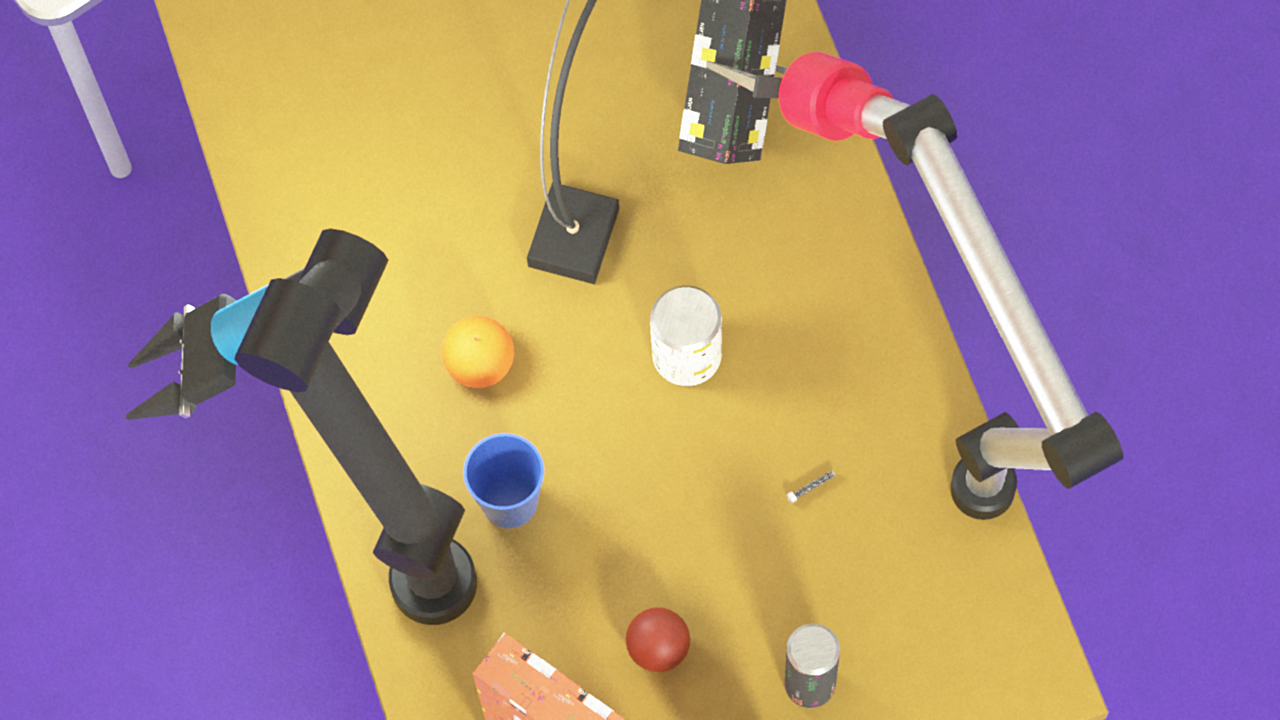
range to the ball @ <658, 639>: 320 cm.
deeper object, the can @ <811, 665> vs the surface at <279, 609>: The surface at <279, 609>.
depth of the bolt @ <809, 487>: 332 cm.
